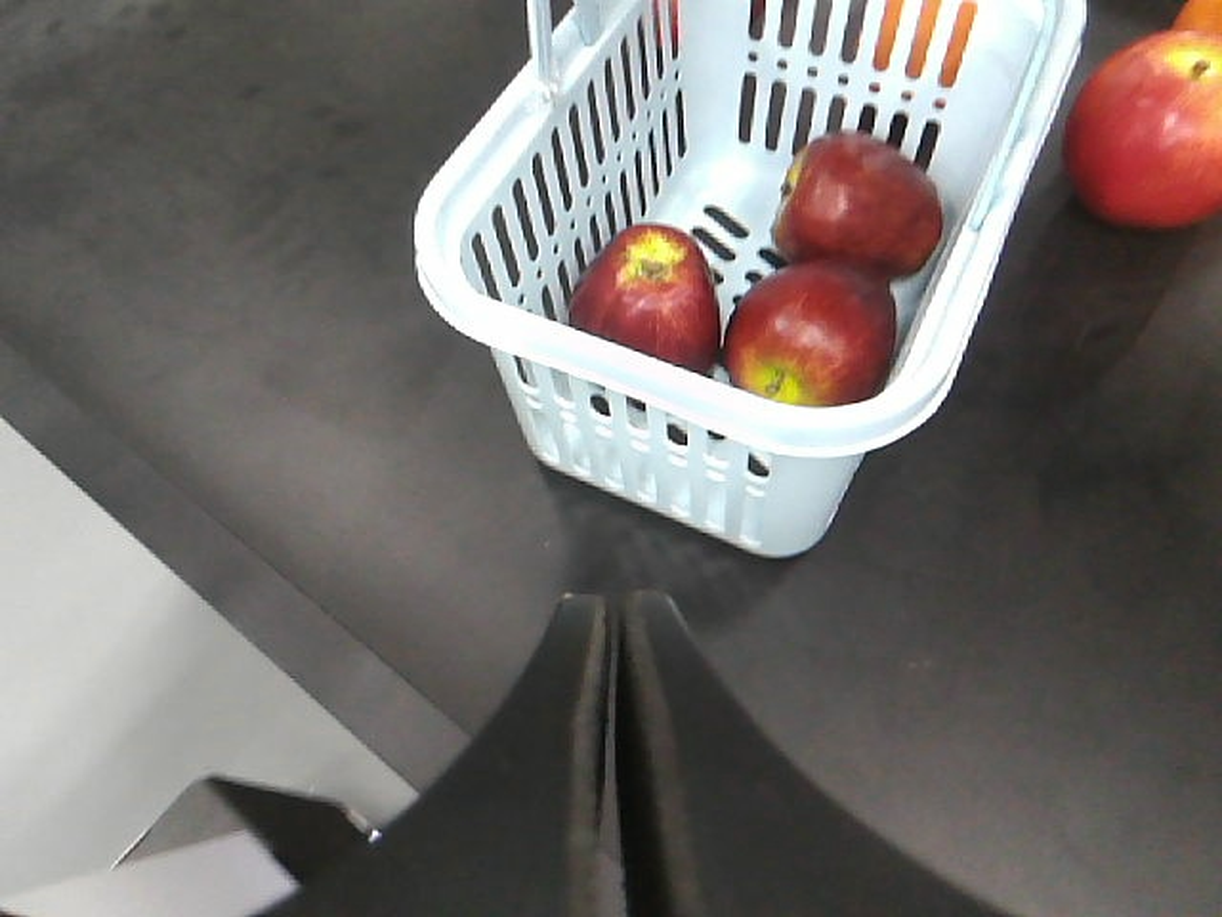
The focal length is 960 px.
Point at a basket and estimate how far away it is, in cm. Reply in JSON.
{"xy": [642, 115], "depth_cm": 47.4}
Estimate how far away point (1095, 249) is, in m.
0.527
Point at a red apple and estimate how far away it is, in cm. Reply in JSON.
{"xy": [1142, 125], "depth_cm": 47.3}
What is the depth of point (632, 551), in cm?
44.3
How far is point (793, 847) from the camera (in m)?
0.068
